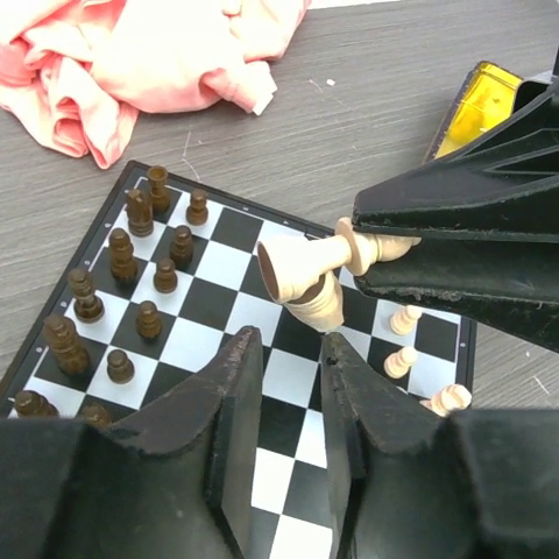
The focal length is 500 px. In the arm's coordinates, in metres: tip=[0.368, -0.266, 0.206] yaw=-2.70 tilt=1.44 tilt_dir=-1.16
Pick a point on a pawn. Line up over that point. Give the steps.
Pawn: at (402, 360)
Where the gripper would land: (289, 342)
Offset right in the image ≈ 0.102 m
Offset up in the image ≈ 0.064 m (measured in the arm's xy plane; from this camera angle, the point appears below the landing spot)
Image right, in the arm's axes = (cos(yaw), sin(yaw)) = (cos(-2.70), sin(-2.70)) = (-0.904, -0.427)
Image up, in the arm's axes = (-sin(yaw), cos(yaw)) = (0.427, -0.904)
Move = offset right × image right + offset up × image up = 0.102 × (-0.904, -0.427) + 0.064 × (0.427, -0.904) = (-0.065, -0.101) m
Goal = tip + move = (0.368, -0.266) + (-0.065, -0.101) = (0.303, -0.367) m
Distance to move = √((-0.065)² + (-0.101)²) = 0.120 m
Lined up before moving (within 0.02 m)? 0.120 ≥ 0.02, so no
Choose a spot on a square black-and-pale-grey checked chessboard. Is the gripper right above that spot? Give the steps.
Square black-and-pale-grey checked chessboard: at (217, 303)
Where the gripper would land: (289, 342)
Offset right in the image ≈ -0.016 m
Offset up in the image ≈ 0.102 m
Image right, in the arm's axes = (cos(yaw), sin(yaw)) = (cos(-2.70), sin(-2.70)) = (-0.904, -0.427)
Image up, in the arm's axes = (-sin(yaw), cos(yaw)) = (0.427, -0.904)
Move = offset right × image right + offset up × image up = -0.016 × (-0.904, -0.427) + 0.102 × (0.427, -0.904) = (0.058, -0.085) m
Goal = tip + move = (0.368, -0.266) + (0.058, -0.085) = (0.426, -0.351) m
Distance to move = √(0.058² + (-0.085)²) = 0.103 m
Lined up (within 0.02 m)? 0.103 ≥ 0.02, so no
